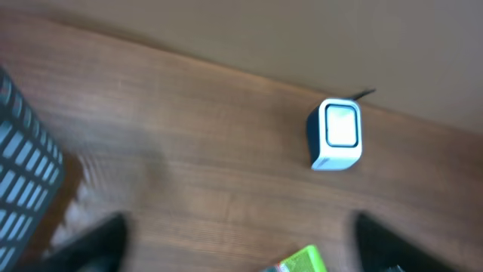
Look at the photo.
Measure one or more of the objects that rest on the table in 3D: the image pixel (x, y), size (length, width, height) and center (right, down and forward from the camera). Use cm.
1. white and blue cube: [333, 130], [11.5, 8.8, 9.0], [17.8, 0.3, 48.2] cm

